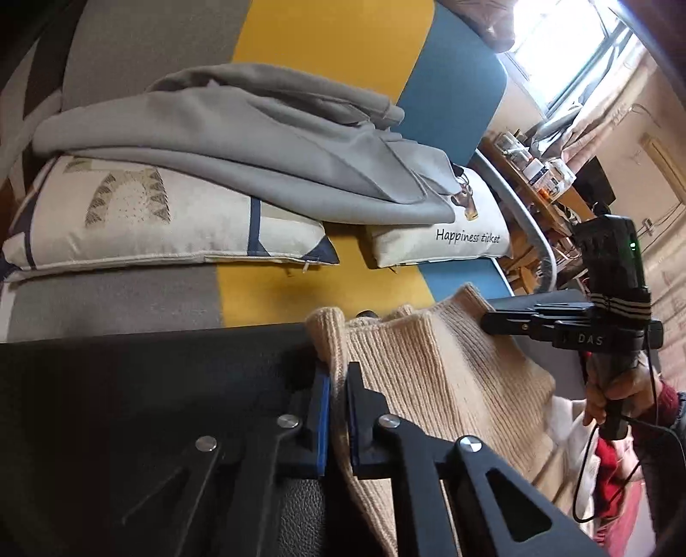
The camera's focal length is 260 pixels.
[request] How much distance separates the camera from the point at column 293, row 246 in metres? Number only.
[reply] 0.35
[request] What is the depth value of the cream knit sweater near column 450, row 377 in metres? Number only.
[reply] 0.14
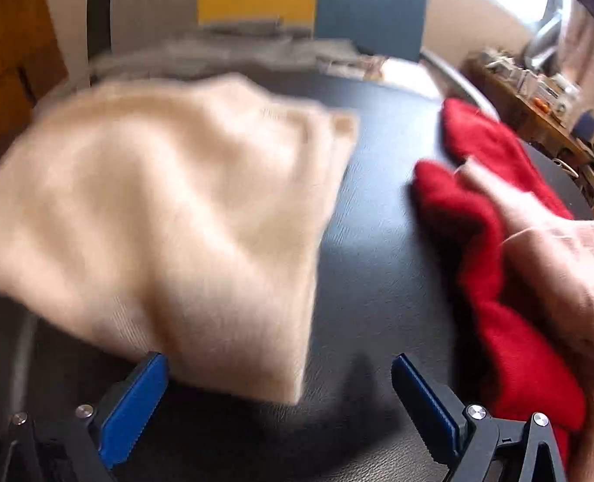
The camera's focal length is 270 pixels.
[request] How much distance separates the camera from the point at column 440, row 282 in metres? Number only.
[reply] 0.16
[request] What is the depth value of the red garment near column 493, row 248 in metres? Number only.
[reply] 0.14
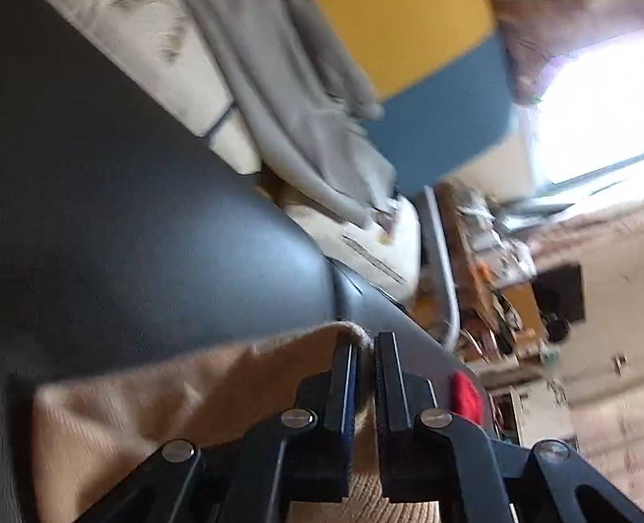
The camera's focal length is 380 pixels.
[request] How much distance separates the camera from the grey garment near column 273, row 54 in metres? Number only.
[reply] 0.52
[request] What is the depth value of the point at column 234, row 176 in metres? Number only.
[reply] 0.29
